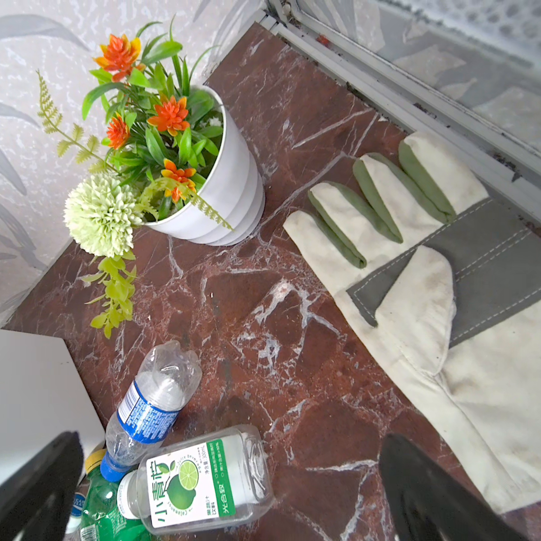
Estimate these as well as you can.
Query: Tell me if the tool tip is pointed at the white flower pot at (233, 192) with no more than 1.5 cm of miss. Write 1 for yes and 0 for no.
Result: 0
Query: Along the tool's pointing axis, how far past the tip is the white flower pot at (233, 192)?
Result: 0.209 m.
